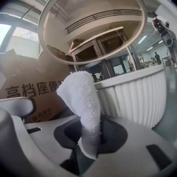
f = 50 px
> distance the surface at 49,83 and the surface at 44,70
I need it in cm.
9.7
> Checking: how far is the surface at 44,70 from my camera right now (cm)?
27.9
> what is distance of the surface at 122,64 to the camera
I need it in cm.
92.9
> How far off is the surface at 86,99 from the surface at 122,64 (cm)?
123.5
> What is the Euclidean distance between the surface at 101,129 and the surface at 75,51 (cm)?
85.2
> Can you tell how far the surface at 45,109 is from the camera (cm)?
22.9
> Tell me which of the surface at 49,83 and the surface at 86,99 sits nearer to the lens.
surface at 86,99
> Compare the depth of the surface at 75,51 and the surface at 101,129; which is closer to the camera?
surface at 101,129
